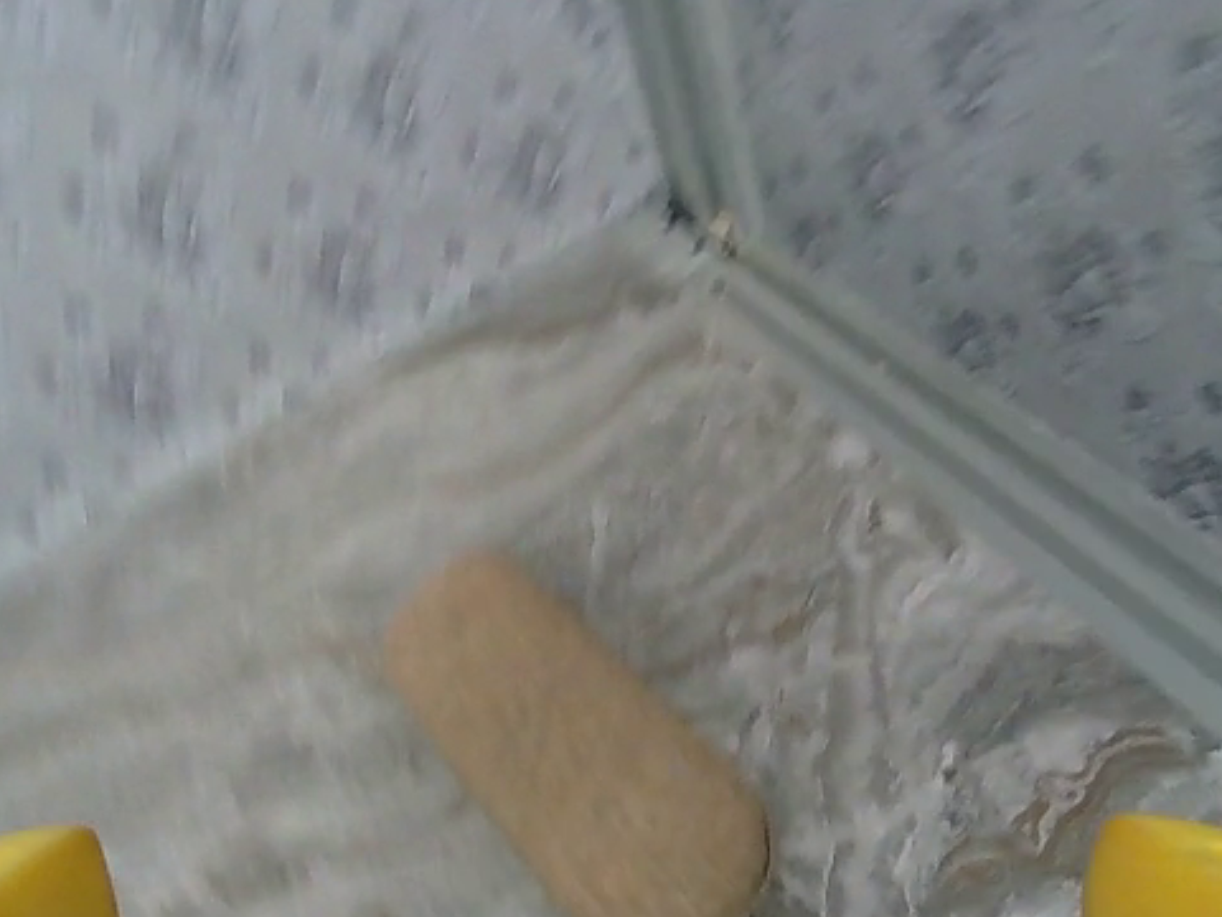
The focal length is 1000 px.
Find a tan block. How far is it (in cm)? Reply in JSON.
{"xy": [575, 750], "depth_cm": 28.2}
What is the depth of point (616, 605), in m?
0.354
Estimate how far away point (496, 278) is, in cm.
53.1
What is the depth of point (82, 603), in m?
0.442
